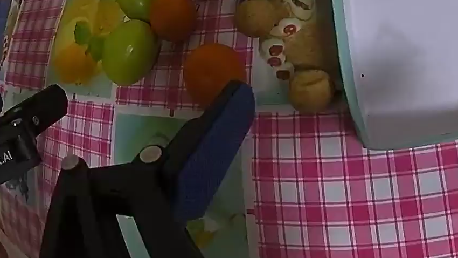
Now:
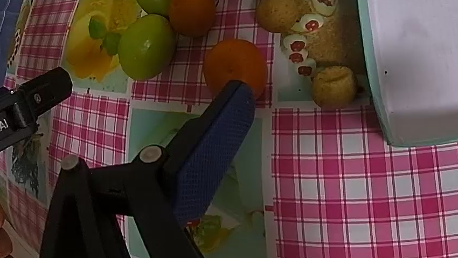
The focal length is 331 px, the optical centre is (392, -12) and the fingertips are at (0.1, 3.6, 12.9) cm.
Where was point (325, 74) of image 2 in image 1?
[302, 78]
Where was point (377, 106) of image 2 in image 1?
[353, 109]
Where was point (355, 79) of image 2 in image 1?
[332, 83]
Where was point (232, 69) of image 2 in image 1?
[211, 73]
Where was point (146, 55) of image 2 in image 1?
[129, 60]
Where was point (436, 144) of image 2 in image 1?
[414, 147]
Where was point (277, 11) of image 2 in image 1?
[254, 15]
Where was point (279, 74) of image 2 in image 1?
[258, 78]
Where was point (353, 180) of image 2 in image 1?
[332, 183]
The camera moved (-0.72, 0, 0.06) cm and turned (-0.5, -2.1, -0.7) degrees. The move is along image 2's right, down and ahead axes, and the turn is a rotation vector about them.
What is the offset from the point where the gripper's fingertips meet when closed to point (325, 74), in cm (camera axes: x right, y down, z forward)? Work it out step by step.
Same point in image 1: (302, 78)
Lens distortion: too large to triangulate
Estimated depth ≈ 17.2 cm
Right of the camera ≈ -3.6 cm
Down from the camera ≈ 4.7 cm
From the fingertips = (right, down, depth) − fingertips = (-3.6, 4.7, 17.2) − (0.1, 3.6, 12.9) = (-3.7, 1.1, 4.3) cm
Would closing now pinch that exact spot? no
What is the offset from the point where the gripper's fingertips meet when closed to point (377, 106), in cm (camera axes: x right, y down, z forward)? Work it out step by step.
Same point in image 1: (353, 109)
Lens distortion: too large to triangulate
Estimated depth ≈ 15.0 cm
Right of the camera ≈ -0.7 cm
Down from the camera ≈ 5.6 cm
From the fingertips = (right, down, depth) − fingertips = (-0.7, 5.6, 15.0) − (0.1, 3.6, 12.9) = (-0.8, 2.0, 2.1) cm
Would closing now pinch that exact spot? no
